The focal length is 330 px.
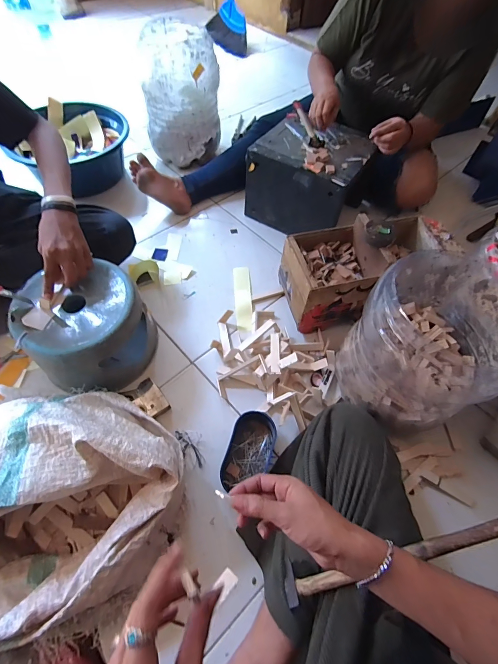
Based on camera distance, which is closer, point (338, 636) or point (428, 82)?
point (338, 636)

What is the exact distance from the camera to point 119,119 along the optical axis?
39.98 inches

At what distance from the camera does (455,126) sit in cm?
137.7

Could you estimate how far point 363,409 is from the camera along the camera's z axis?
60.7cm

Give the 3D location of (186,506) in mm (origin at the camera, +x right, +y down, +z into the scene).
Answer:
(-113, 314, 591)

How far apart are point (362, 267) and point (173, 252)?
1.636ft

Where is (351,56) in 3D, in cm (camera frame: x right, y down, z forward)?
(27.2, -73.6, 87.6)

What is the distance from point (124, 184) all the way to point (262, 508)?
105.6cm

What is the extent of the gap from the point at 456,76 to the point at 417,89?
3.56 inches

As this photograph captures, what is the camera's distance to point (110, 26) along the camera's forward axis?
5.237ft

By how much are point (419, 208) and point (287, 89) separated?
84.5 centimetres

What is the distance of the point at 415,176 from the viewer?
0.930 metres

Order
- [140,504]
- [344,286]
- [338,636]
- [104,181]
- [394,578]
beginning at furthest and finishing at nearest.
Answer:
[104,181] → [344,286] → [140,504] → [338,636] → [394,578]

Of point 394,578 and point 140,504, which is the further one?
point 140,504

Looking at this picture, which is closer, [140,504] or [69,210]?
[140,504]

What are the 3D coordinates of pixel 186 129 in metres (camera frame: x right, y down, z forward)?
(-0.189, -0.613, 0.996)

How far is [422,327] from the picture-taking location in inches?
24.67

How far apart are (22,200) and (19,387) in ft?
1.464

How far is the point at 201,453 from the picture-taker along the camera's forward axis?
64.2cm

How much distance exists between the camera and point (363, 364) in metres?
0.583

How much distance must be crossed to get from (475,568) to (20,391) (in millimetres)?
901

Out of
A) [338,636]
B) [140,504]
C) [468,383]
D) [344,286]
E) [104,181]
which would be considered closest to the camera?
[338,636]

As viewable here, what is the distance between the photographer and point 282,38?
1629 mm
